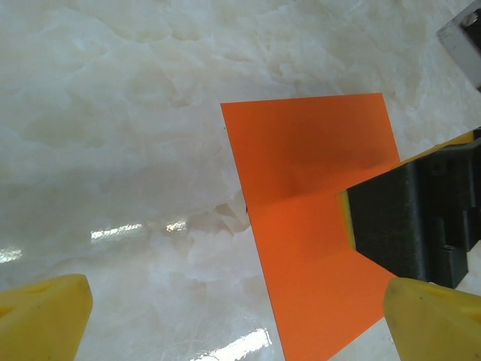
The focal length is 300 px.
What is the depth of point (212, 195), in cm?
18.1
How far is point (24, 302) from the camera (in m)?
0.071
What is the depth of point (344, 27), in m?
0.277
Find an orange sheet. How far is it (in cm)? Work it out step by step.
Position in the image: (301, 150)
Edge pixels: (301, 99), (361, 332)
Apparent size = √((361 − 301)² + (332 − 99)²) = 241 px
True size ≈ 18.9 cm
Depth = focal length × true size / apparent size = 300 × 18.9 / 241 = 23.5 cm
